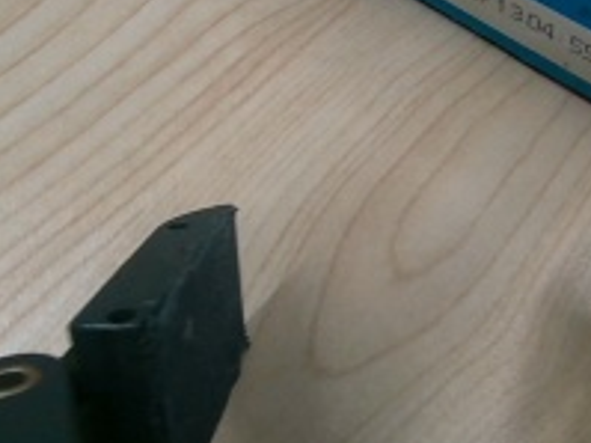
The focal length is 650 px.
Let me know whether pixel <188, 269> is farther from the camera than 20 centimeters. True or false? false
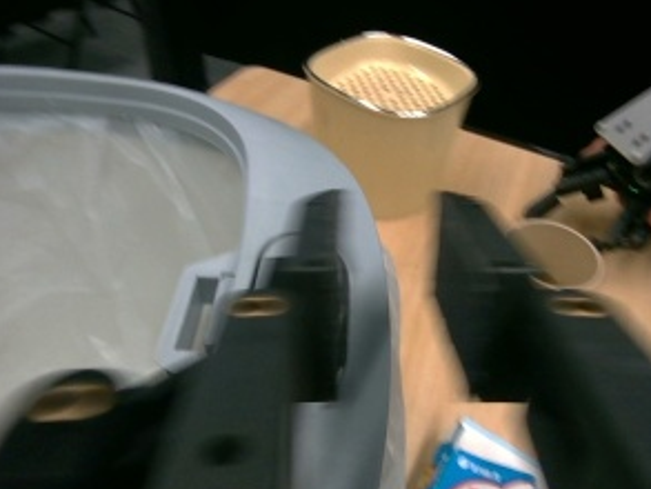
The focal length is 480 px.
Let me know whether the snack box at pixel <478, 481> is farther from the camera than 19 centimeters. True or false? true
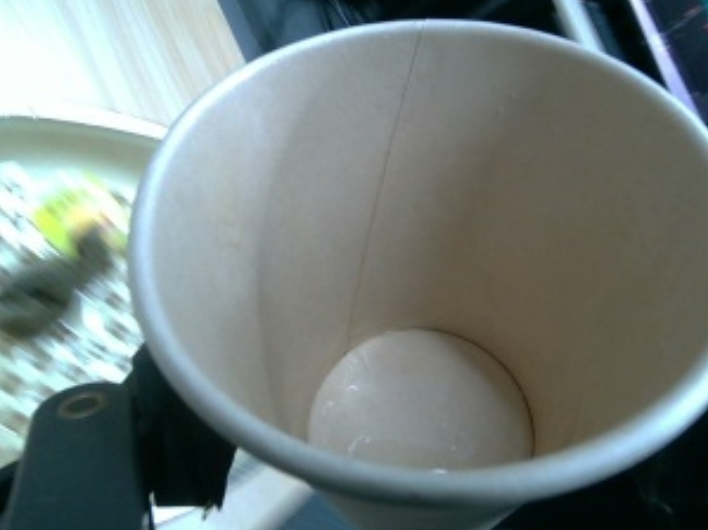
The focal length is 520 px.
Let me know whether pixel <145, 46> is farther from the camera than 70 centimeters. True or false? false
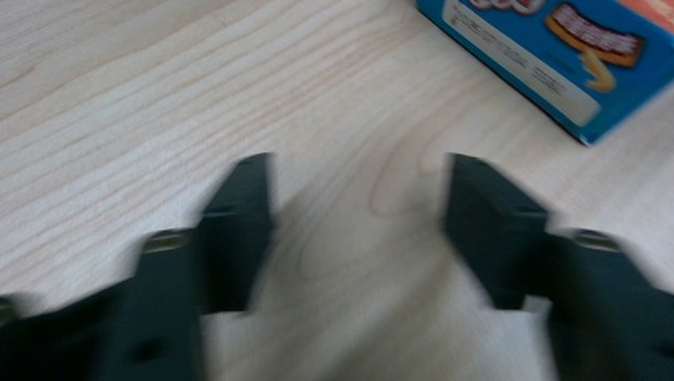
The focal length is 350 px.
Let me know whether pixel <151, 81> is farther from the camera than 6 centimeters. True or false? true
